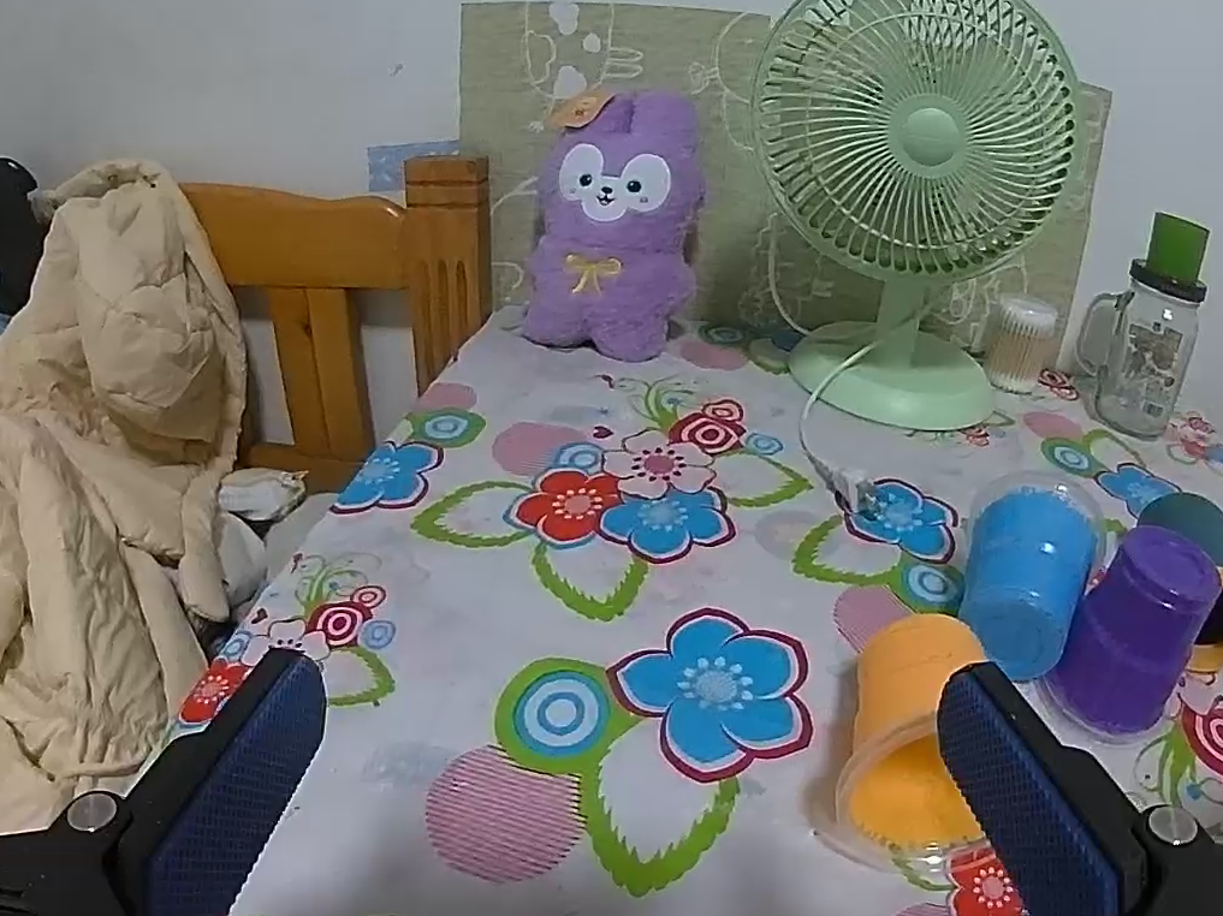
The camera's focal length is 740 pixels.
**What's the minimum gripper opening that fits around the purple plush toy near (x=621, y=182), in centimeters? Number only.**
12

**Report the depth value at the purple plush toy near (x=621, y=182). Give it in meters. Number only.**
0.55

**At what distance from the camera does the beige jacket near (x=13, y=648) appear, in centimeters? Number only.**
31

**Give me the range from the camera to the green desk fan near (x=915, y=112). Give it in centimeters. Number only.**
37

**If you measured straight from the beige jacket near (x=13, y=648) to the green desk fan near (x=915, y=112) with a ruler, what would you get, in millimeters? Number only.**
614

